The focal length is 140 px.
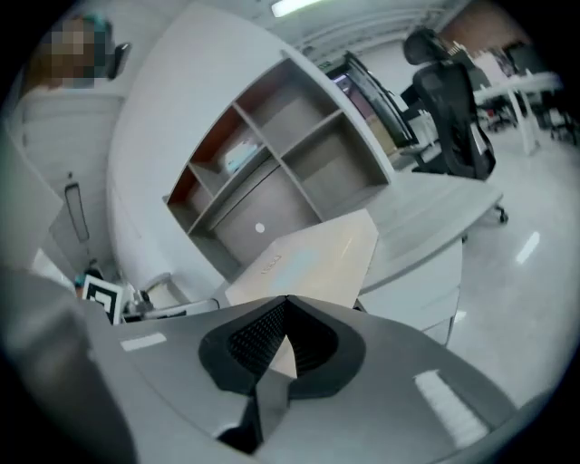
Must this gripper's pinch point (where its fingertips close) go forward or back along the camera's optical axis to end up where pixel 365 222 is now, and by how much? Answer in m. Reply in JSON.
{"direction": "forward", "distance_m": 0.099}

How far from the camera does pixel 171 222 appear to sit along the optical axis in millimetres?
813

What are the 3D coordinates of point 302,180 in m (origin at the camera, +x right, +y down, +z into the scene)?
(0.052, -0.203, 0.554)

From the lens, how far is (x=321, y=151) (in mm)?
495

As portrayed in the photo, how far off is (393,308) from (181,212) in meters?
0.962

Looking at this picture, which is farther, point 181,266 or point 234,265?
point 181,266

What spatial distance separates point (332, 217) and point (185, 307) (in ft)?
1.516

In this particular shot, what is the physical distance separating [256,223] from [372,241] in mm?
561

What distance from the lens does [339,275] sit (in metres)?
0.149

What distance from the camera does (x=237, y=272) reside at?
74.1cm

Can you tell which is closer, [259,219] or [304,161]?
[304,161]

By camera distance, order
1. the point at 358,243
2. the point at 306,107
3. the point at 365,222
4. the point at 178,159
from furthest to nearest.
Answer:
the point at 178,159, the point at 306,107, the point at 365,222, the point at 358,243

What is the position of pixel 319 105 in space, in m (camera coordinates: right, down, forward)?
(0.116, -0.482, 0.421)

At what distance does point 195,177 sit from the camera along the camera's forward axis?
0.614m

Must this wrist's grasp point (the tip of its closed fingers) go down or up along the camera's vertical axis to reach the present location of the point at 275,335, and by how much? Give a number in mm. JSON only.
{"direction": "down", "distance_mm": 26}

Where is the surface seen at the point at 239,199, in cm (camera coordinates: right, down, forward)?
(-24.2, -14.4, 63.6)

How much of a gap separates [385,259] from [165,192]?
116.5 centimetres

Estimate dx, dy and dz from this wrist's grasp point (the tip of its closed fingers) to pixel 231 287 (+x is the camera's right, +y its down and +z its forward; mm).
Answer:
(-149, 104, 232)

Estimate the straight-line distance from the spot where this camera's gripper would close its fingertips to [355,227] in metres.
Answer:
0.148

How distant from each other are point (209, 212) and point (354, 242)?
0.665 m

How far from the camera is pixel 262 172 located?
0.563 metres

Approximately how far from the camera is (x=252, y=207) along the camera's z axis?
2.131 feet

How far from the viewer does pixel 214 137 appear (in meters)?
0.469

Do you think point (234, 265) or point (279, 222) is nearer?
point (279, 222)

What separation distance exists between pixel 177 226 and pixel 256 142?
0.825 metres

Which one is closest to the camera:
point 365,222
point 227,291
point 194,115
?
point 365,222

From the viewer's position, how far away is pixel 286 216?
0.630 metres
